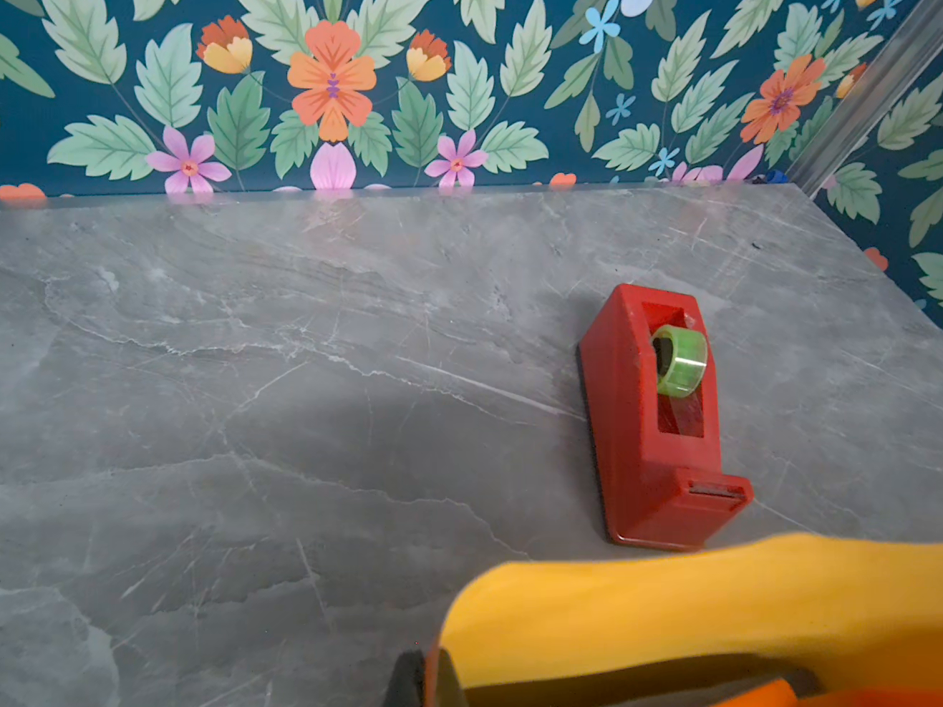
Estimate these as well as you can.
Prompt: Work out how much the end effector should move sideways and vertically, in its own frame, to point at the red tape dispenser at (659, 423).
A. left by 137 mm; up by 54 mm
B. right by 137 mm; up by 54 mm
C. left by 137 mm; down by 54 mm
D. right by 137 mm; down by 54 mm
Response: D

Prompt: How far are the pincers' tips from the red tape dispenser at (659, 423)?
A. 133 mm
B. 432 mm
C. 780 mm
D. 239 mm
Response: D

